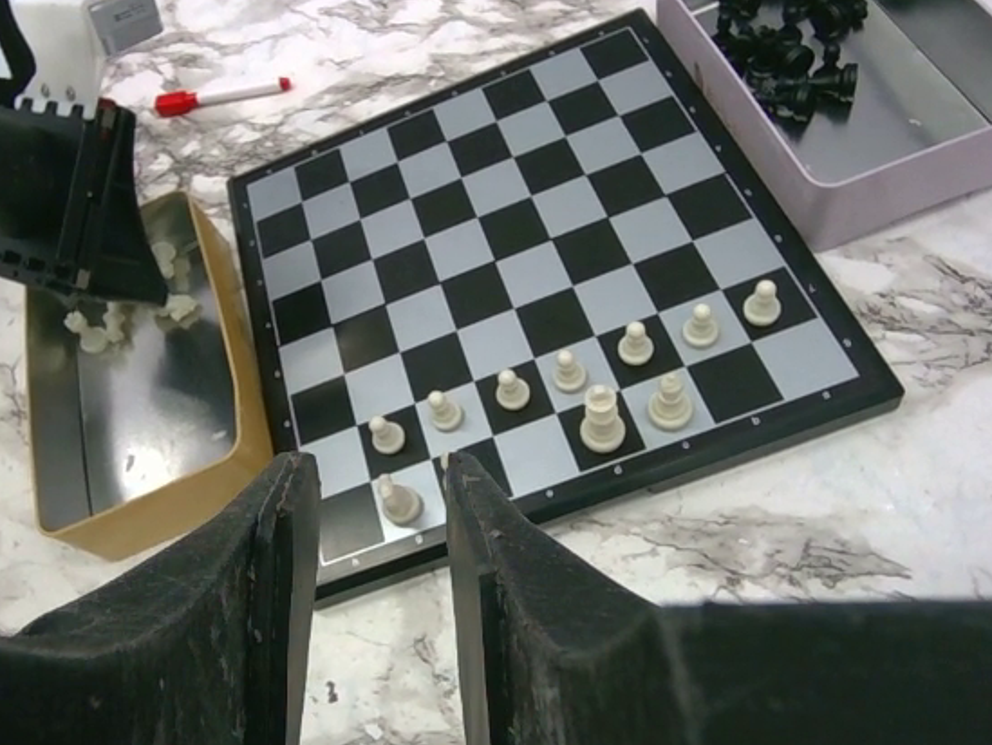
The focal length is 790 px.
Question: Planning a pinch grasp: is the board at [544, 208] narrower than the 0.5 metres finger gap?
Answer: Yes.

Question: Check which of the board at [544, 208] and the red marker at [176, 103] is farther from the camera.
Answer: The red marker.

